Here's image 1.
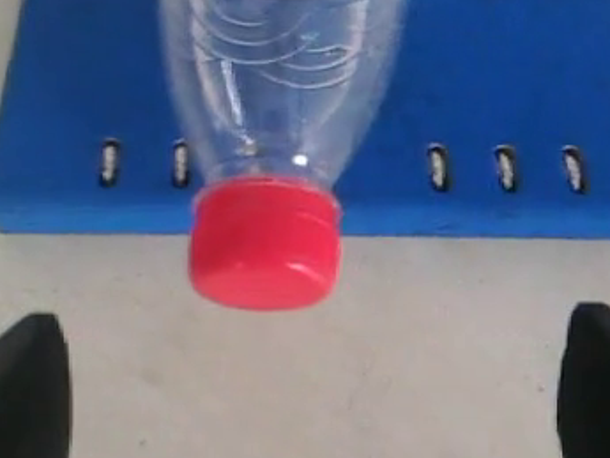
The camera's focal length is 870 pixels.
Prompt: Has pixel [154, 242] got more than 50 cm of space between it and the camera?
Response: No.

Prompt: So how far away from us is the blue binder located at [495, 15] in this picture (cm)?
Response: It's about 25.7 cm away.

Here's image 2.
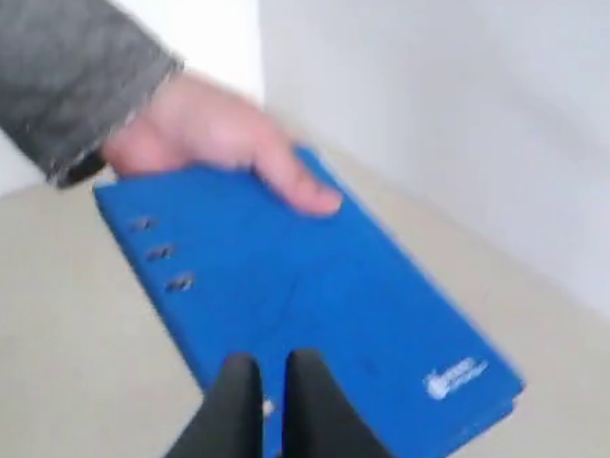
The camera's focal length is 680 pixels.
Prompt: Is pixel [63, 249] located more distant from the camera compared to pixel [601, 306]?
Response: Yes.

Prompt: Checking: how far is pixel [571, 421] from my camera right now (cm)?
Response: Maybe 60.9 cm.

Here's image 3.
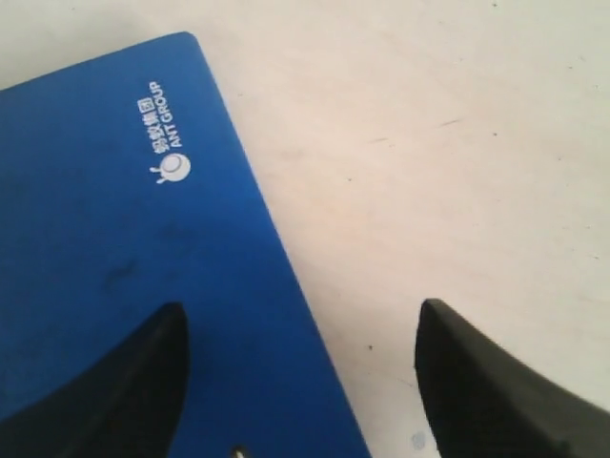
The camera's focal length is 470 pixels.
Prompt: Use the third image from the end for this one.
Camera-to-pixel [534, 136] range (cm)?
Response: 24.3 cm.

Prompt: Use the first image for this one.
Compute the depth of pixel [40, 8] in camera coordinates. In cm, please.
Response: 25.0 cm from the camera.

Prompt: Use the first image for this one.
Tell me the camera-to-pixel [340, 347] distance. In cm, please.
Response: 24.5 cm.

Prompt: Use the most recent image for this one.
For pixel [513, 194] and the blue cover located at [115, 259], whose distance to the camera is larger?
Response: pixel [513, 194]

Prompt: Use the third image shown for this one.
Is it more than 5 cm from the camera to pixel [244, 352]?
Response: Yes.

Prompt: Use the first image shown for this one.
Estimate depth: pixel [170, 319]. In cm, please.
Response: Its depth is about 24.4 cm.

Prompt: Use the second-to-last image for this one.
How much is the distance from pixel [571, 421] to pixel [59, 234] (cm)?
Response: My estimate is 62.9 cm.

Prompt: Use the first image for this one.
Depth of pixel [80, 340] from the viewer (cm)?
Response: I'd say 24.0 cm.

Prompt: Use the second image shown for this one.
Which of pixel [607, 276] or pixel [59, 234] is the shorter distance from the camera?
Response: Closer: pixel [607, 276]

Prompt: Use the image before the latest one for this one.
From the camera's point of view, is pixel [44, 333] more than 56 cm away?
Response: Yes.

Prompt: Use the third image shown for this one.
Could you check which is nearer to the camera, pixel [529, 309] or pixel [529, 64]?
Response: Pixel [529, 309], it seems.

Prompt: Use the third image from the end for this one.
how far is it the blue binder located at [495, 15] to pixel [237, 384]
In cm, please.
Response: Around 13.1 cm, point to point.

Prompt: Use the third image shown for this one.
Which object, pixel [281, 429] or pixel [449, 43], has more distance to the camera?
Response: I think pixel [449, 43].

